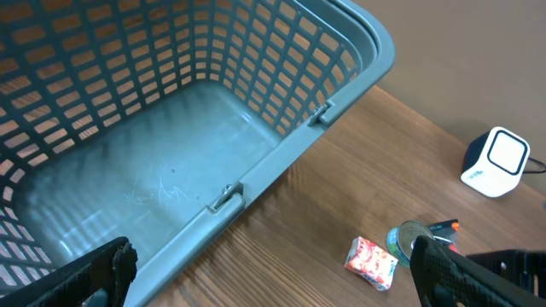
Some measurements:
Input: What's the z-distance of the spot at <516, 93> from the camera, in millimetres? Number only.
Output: 556
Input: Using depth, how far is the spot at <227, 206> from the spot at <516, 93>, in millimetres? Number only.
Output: 672
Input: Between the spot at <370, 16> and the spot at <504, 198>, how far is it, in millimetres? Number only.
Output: 562
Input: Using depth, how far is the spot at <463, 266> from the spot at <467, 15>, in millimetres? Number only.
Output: 622
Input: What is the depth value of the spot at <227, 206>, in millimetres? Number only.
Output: 159
